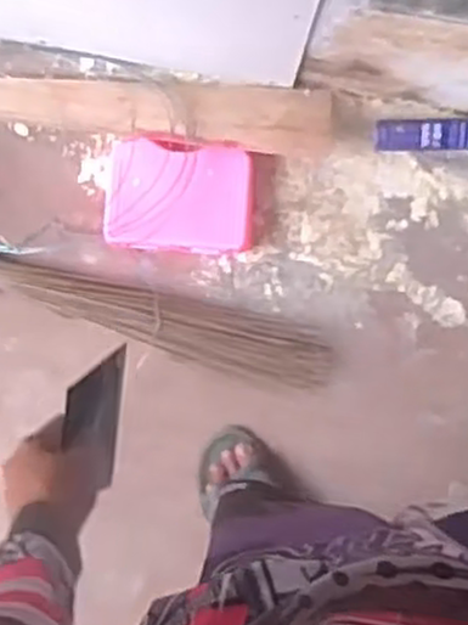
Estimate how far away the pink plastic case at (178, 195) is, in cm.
134.5
